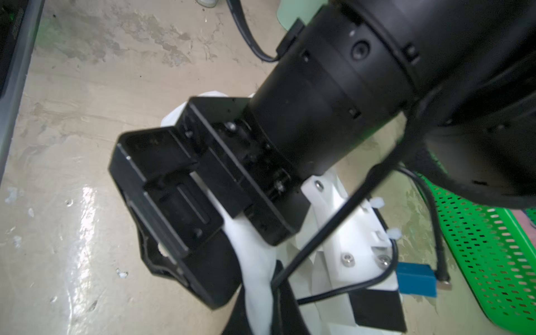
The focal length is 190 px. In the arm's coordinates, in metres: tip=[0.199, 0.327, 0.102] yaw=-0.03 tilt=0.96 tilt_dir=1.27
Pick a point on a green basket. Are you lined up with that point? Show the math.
Green basket: at (475, 247)
Going straight down, the gripper lands at: (228, 267)
Error right in the picture ≈ 0.353 m
Error up in the picture ≈ 0.025 m
Picture right, in the arm's axes = (cos(yaw), sin(yaw)) = (cos(-0.03), sin(-0.03)) = (1.000, -0.030)
Picture up, in the arm's axes = (-sin(yaw), cos(yaw)) = (0.030, 1.000)
Move = error right × picture right + error up × picture up = 0.353 × (1.000, -0.030) + 0.025 × (0.030, 1.000) = (0.354, 0.014) m
Goal = tip + move = (0.199, 0.327) + (0.354, 0.014) = (0.553, 0.341) m
Length of the move = √(0.354² + 0.014²) = 0.354 m
Lined up (within 0.02 m)? 0.354 ≥ 0.02, so no
